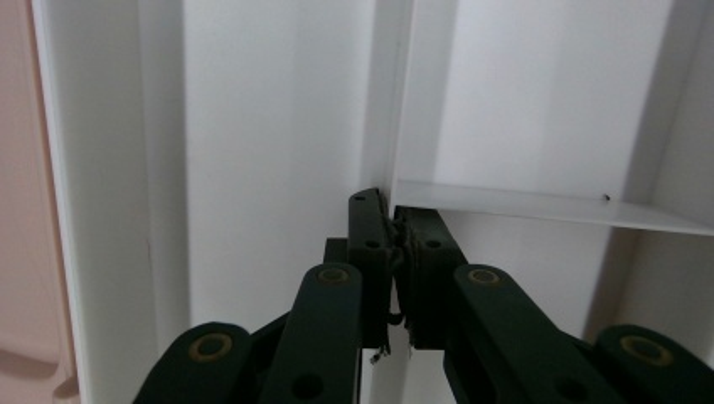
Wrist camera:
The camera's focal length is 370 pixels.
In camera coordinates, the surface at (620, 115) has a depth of 15.7 cm.
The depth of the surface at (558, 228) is 16.8 cm.
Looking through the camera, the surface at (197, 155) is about 16.9 cm away.
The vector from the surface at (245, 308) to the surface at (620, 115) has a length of 19.6 cm.
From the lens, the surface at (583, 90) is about 15.6 cm away.
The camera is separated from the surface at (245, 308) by 18.5 cm.
